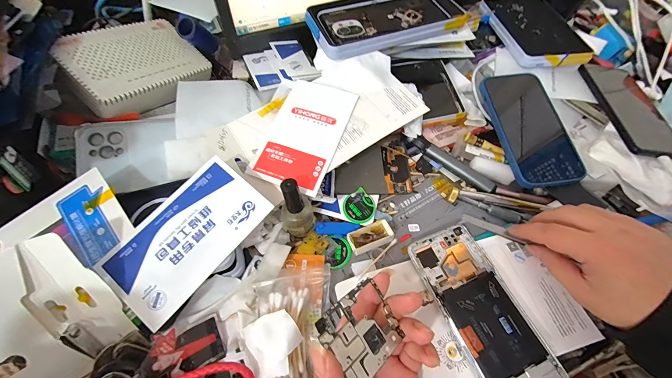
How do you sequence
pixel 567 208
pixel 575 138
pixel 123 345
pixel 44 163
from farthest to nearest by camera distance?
pixel 575 138
pixel 44 163
pixel 567 208
pixel 123 345

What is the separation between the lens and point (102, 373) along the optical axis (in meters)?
0.23

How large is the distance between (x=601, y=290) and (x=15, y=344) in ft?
1.53

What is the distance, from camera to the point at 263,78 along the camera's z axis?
1.234 ft

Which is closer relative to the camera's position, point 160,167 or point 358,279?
point 358,279

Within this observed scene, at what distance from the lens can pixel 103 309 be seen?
243 mm

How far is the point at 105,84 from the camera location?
0.30 meters

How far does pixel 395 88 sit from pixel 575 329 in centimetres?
31.2

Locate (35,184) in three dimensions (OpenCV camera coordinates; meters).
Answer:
(-0.297, -0.004, 0.284)

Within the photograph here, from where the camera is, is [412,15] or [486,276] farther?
[412,15]

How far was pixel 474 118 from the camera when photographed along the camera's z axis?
39.9 centimetres

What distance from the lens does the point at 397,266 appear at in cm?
30.2

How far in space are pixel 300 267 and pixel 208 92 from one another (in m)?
0.24

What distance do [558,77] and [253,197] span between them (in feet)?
1.50

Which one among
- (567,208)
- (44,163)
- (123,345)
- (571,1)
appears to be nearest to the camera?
(123,345)

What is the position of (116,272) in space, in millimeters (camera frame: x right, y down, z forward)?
(-194, 74, 253)

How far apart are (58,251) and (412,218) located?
33.2 cm

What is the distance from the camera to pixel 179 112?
333 millimetres

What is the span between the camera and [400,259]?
31.9 cm

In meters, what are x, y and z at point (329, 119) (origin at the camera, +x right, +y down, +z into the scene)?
(-0.007, -0.080, 0.331)

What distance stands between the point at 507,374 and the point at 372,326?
0.14 meters

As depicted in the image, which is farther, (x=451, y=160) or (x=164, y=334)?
(x=451, y=160)

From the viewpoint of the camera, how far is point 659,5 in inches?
18.44
